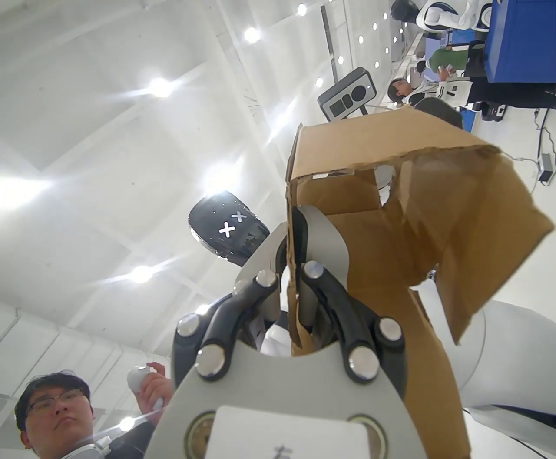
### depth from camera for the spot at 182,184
3.53 metres.

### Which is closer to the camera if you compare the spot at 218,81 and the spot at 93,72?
The spot at 93,72.

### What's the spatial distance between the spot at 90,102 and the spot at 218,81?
1.94 metres.

